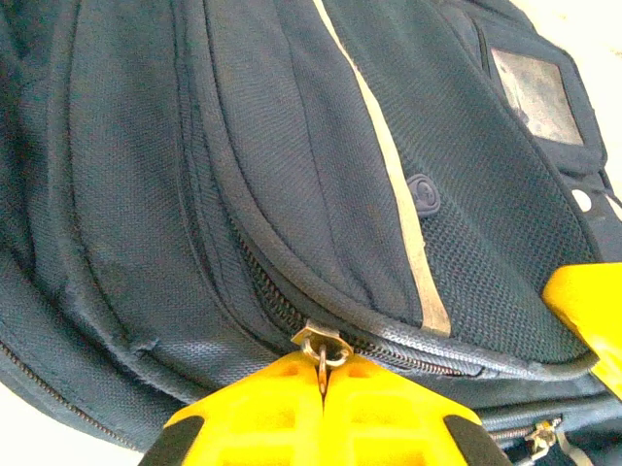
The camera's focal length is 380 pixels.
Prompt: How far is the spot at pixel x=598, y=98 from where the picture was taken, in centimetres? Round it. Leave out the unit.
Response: 43

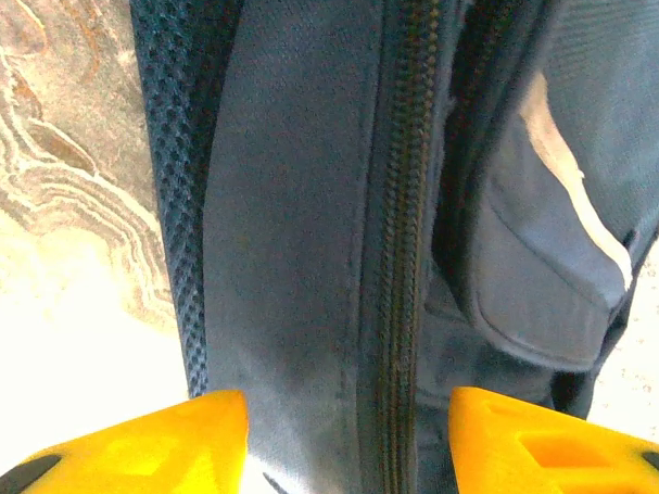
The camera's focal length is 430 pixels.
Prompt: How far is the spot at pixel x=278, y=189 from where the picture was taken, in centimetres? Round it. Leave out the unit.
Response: 9

